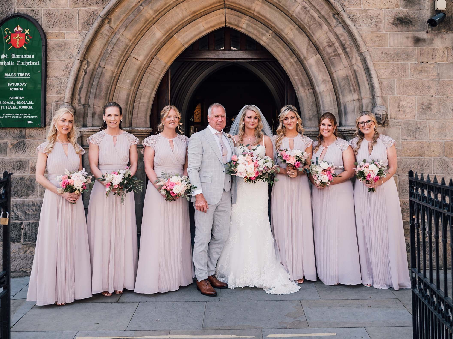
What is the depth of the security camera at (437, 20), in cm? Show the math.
Edge pixels: (428, 24), (445, 14)
Actual size ≈ 26.0 cm
Size in the image = √((445 − 428)² + (24 − 14)²) = 20 px
Focal length ≈ 410 px
Depth = focal length × actual size ÷ size in the image = 410 × 26.0 ÷ 20 = 533.0 cm
